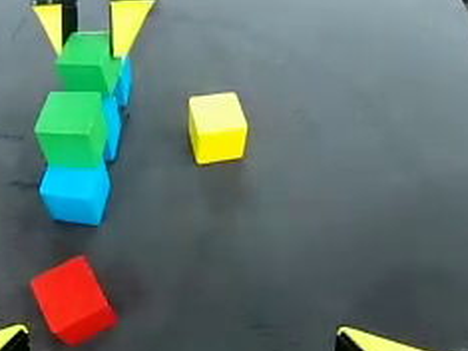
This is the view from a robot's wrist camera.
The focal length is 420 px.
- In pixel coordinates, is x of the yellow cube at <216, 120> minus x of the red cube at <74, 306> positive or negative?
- Positive.
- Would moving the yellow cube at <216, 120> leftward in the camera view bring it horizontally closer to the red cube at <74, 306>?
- Yes.
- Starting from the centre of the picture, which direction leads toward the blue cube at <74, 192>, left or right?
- Left.
